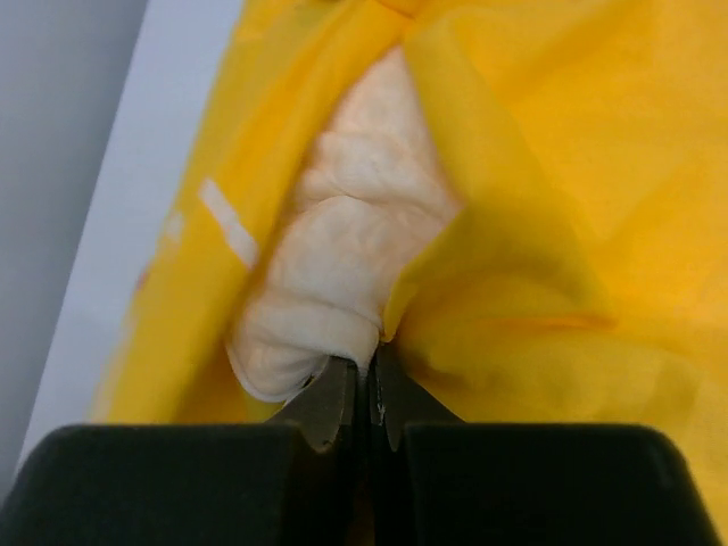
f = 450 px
Of the surface at <203, 527> and the pillow at <342, 250>, which is a longer way from the camera?
Answer: Of the surface at <203, 527> and the pillow at <342, 250>, the more distant from the viewpoint is the pillow at <342, 250>.
I'd like the distance from the camera to the surface at <38, 424>. In inches, please.
Answer: Looking through the camera, the surface at <38, 424> is about 16.9 in away.
Tell me if the surface at <107, 123> is beyond 10 in from the camera.
Answer: yes
Estimate the true distance between the pillow at <342, 250> and the surface at <107, 123>. In inches, please.
Answer: The distance separating the pillow at <342, 250> and the surface at <107, 123> is roughly 22.2 in.
How far into the scene is the surface at <26, 22>, counting from the camera (inches)?
Answer: The surface at <26, 22> appears at a camera distance of 18.4 in.
